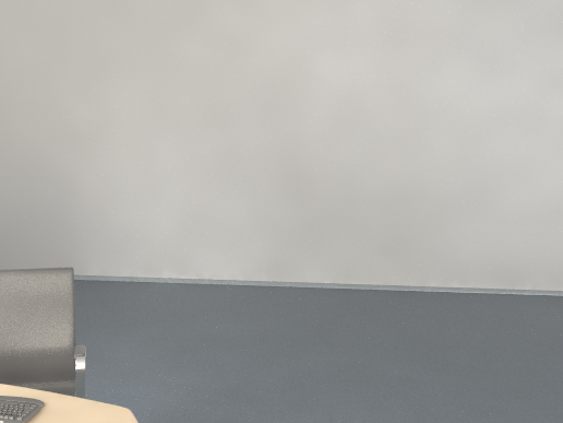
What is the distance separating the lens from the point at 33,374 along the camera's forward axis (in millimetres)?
4483

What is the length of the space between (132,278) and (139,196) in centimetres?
67

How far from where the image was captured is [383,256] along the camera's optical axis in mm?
7602

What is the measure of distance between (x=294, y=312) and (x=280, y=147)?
128 cm

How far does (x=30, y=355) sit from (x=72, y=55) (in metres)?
3.48

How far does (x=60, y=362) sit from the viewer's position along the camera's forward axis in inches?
176

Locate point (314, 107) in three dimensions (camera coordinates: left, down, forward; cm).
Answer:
(-25, -79, 736)

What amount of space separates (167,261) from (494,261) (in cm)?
258

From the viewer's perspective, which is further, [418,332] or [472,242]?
[472,242]

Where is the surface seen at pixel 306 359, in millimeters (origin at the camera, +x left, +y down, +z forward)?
(-158, 949, 6219)

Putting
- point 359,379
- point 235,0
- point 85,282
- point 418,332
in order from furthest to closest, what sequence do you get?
point 85,282 → point 235,0 → point 418,332 → point 359,379

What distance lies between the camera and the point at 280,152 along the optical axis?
7.46m

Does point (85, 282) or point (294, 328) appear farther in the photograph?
point (85, 282)

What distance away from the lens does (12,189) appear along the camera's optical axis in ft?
25.1

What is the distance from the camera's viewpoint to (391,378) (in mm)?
5933

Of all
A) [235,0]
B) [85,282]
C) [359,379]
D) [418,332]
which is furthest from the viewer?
[85,282]

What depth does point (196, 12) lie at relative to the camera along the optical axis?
724 cm

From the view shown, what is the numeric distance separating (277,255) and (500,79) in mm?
2176

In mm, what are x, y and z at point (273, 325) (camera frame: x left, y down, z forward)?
(57, 801, 6820)

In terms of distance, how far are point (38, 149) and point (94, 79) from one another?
0.71 metres

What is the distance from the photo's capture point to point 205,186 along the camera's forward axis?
755 centimetres

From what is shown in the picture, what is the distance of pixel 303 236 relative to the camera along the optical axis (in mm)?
7600

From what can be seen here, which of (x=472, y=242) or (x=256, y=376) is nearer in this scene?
(x=256, y=376)
